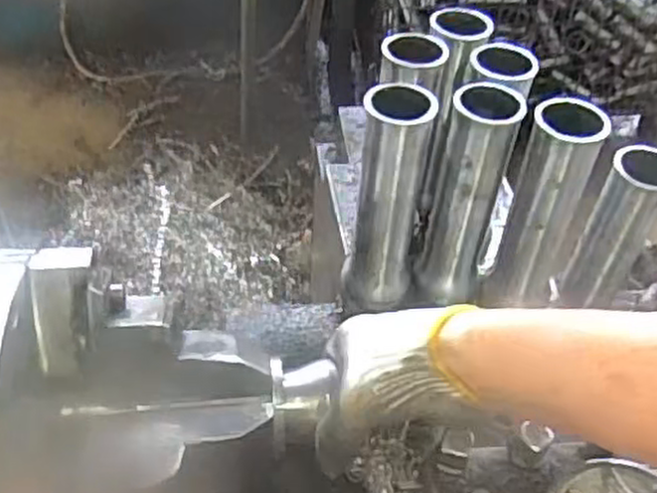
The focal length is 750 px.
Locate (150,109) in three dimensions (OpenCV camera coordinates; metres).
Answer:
(-0.544, -0.418, 2.271)

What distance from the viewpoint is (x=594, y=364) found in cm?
33.1

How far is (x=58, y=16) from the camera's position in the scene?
2314 mm

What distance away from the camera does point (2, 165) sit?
6.736 feet

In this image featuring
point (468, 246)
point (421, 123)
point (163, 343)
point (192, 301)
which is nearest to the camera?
point (163, 343)

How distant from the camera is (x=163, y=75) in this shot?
7.621ft

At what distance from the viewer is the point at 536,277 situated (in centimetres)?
61.8

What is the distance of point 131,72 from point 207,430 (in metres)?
2.06

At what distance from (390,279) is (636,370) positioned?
12.91 inches

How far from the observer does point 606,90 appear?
2099mm

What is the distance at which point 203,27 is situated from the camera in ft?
7.94

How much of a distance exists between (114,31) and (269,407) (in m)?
2.18

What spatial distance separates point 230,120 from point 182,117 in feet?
0.58

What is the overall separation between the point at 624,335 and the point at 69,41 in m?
2.33

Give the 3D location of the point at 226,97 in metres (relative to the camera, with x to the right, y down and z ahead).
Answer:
(-0.304, -0.442, 2.214)

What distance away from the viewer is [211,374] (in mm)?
446

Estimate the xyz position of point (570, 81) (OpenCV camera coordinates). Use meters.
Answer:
(0.673, -0.461, 2.109)

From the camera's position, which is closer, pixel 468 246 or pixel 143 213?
pixel 468 246

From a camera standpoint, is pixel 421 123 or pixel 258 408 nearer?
pixel 258 408

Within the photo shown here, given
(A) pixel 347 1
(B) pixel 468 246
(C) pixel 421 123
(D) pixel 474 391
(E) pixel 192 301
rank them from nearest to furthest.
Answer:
(D) pixel 474 391, (C) pixel 421 123, (B) pixel 468 246, (E) pixel 192 301, (A) pixel 347 1

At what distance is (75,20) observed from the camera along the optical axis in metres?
2.33

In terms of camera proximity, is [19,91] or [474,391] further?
[19,91]
